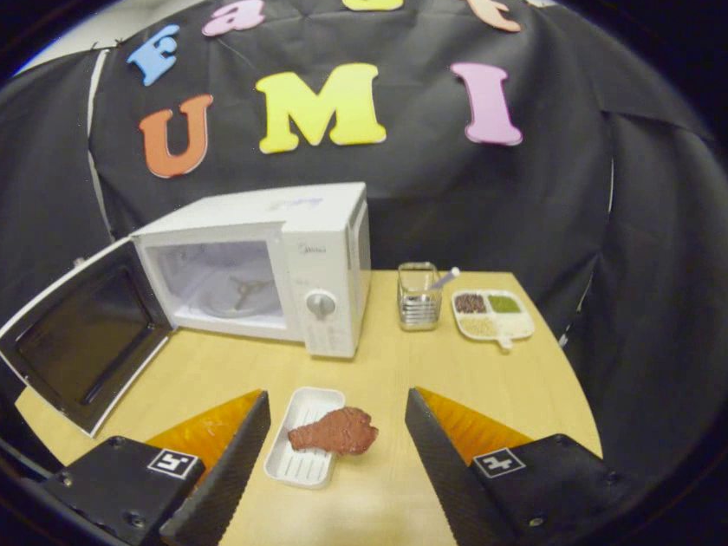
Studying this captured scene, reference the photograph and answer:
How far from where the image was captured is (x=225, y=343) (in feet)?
1.501

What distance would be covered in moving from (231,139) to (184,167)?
194 millimetres

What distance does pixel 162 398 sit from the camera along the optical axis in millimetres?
317

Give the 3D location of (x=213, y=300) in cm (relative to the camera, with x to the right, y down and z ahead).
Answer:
(-31.4, 6.3, 51.9)

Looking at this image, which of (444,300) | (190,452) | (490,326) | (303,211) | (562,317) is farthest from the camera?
(562,317)

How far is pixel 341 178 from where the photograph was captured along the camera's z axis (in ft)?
2.385

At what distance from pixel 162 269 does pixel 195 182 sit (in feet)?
1.487

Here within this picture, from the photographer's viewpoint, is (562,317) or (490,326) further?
(562,317)

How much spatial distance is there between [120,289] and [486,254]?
0.913 meters

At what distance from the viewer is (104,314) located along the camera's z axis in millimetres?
309

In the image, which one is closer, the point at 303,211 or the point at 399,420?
the point at 399,420

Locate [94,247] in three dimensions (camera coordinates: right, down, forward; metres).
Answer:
(-0.939, -0.124, 0.629)

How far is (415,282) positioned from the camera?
0.526 m

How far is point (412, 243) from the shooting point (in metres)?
0.792

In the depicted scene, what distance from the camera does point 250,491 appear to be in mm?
203

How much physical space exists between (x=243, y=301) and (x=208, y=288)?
116 millimetres

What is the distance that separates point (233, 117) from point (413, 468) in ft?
3.268

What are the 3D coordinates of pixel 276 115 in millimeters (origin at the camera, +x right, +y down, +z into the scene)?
(-233, -519, 653)

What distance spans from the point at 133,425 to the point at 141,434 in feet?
0.097

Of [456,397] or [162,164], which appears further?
[162,164]

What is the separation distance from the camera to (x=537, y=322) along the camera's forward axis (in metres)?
0.502

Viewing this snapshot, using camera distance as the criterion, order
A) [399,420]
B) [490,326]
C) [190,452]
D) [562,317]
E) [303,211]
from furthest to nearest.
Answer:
[562,317], [490,326], [303,211], [399,420], [190,452]

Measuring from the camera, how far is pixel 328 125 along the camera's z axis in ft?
2.173
